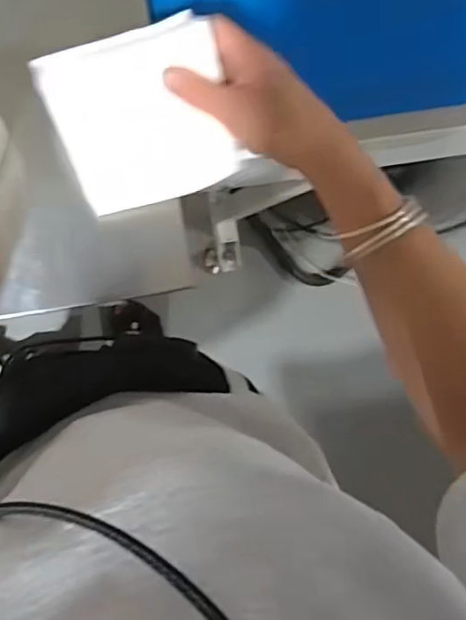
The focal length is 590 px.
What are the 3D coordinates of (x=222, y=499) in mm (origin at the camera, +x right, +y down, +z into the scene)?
(-7, 73, 252)

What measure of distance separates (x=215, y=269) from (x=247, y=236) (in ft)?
0.353

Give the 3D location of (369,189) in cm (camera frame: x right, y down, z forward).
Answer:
(8.3, -8.1, 39.2)

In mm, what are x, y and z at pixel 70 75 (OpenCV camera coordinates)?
(-109, -159, 364)

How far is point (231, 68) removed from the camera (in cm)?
38.4

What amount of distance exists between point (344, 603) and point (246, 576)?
0.105ft

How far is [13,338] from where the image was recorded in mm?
1279

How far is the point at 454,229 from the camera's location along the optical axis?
1.206 metres

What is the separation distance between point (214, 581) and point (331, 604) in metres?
0.038

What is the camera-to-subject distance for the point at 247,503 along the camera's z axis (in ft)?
0.818

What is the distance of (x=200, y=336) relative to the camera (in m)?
1.467

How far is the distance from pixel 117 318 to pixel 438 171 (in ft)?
2.312

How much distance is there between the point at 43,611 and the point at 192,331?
1.241m

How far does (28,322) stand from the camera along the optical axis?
1300 millimetres

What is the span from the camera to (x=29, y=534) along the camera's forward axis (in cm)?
25.2

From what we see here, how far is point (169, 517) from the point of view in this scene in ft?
0.813

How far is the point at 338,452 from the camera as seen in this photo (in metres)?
1.476
